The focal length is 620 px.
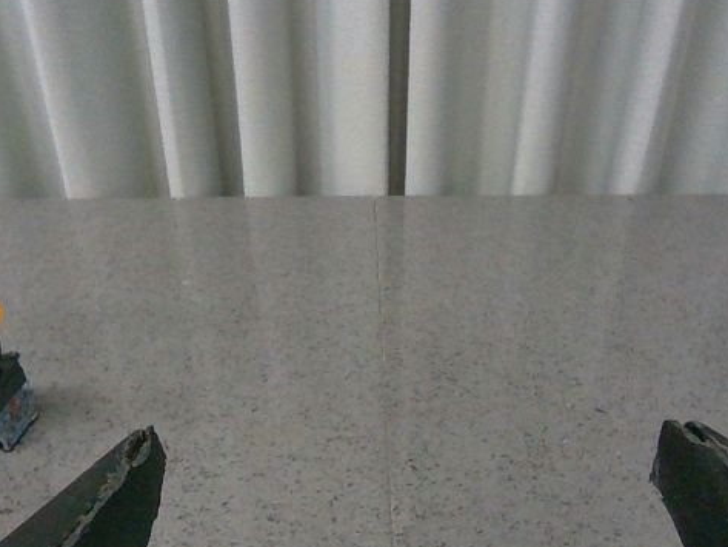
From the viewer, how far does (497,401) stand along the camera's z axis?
14.08 inches

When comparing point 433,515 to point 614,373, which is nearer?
point 433,515

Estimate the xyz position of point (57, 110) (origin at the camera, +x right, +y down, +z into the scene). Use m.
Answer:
(-0.315, -0.168, 0.624)

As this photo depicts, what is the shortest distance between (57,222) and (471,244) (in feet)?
1.322

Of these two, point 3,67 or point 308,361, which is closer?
point 308,361

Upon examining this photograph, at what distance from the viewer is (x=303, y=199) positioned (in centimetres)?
65.6

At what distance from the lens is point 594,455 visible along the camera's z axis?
1.045ft

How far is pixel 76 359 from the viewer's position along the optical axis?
390mm

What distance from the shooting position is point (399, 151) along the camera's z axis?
0.683m

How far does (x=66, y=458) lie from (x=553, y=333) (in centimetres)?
31.3

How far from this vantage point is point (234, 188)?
716 mm

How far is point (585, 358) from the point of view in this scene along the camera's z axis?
399 mm

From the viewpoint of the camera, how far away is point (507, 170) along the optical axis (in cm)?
69.4

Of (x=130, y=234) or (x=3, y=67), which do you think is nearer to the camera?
(x=130, y=234)

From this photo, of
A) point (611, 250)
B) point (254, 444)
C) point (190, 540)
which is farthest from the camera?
point (611, 250)

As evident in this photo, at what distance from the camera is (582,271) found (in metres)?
0.511

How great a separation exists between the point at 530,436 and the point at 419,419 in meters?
0.060

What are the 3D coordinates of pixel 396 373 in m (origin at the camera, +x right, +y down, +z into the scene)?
(0.020, 0.062, 0.380)

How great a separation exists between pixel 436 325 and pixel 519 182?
318mm

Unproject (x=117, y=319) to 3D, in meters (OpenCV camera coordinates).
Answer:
(-0.178, 0.033, 0.436)

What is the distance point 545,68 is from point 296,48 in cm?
25.3

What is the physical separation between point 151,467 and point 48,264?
19.16 inches

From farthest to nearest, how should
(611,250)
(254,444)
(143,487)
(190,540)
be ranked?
(611,250)
(254,444)
(190,540)
(143,487)
